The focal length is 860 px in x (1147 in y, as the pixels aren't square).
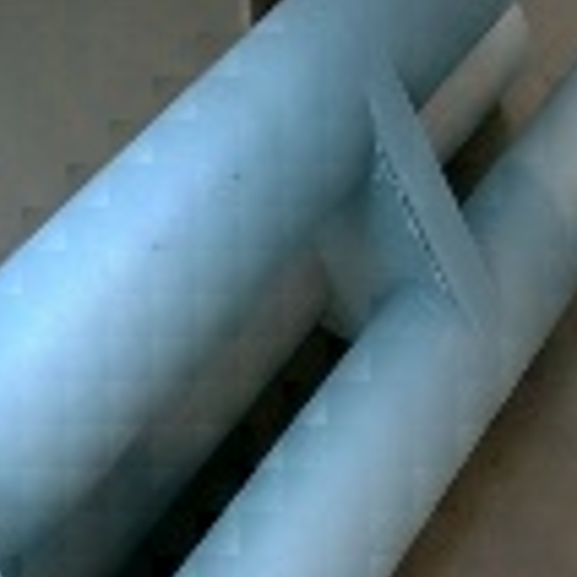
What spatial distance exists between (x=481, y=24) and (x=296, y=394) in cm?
5.3

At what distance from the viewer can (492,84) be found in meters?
0.154

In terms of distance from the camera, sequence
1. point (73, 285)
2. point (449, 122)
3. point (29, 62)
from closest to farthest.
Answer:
point (73, 285) → point (449, 122) → point (29, 62)

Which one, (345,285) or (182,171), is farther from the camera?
(345,285)

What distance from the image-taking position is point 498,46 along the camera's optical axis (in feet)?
0.502

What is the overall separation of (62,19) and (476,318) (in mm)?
111

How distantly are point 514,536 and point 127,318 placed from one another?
6.8 centimetres

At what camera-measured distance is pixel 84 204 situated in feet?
0.297

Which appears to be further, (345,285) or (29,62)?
(29,62)

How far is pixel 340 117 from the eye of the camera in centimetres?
9.9

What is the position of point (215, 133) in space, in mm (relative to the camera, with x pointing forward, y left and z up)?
(94, 8, 12)

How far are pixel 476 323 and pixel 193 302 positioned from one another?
38 mm

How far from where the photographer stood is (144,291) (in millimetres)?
87

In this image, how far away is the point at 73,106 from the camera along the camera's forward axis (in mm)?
171

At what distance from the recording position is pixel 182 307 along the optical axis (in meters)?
0.089

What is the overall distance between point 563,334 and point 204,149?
7.4 centimetres

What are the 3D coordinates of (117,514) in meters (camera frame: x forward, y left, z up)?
(0.117, 0.023, -0.023)

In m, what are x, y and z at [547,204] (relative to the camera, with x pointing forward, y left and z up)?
(0.116, -0.036, 0.009)

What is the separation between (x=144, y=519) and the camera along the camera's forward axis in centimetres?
12.1

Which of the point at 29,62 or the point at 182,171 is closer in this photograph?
the point at 182,171

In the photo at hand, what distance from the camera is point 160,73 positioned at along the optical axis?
174 millimetres

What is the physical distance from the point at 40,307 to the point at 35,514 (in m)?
0.015

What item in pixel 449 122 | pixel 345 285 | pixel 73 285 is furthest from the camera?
pixel 449 122
